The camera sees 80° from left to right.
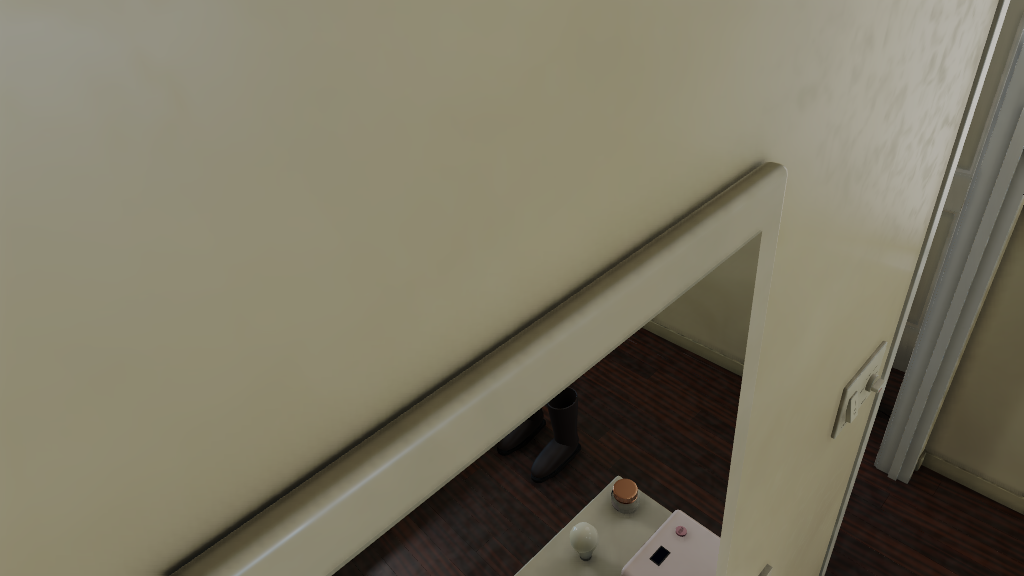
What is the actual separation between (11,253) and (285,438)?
123 millimetres

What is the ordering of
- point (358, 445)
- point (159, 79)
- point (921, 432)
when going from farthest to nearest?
1. point (921, 432)
2. point (358, 445)
3. point (159, 79)

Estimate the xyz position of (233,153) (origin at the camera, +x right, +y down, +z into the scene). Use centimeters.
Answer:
(-9.3, -4.5, 20.5)

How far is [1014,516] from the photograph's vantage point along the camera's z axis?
205.4 centimetres

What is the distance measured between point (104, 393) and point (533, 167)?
0.202m

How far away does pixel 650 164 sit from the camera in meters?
0.374

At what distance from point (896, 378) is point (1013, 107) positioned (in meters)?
1.463

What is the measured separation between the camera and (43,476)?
200 millimetres

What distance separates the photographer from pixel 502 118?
0.280 metres

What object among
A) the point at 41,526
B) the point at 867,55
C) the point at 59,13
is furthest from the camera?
the point at 867,55

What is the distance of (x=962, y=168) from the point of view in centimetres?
211.1

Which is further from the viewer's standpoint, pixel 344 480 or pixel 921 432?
pixel 921 432

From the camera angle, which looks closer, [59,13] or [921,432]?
[59,13]

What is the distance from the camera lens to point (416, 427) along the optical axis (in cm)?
29.0

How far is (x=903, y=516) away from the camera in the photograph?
6.889 feet

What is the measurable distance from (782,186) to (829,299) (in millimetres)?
333

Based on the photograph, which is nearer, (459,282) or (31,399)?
(31,399)

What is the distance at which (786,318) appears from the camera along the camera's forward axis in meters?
0.652

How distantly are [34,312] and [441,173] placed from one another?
0.151 metres

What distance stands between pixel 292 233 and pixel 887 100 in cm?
63.1

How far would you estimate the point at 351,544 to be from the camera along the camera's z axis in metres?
0.281

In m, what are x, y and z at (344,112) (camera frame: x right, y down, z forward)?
(-0.062, -0.065, 0.226)

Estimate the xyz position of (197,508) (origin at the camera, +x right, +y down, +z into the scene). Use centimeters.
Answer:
(-12.5, 8.8, 24.4)
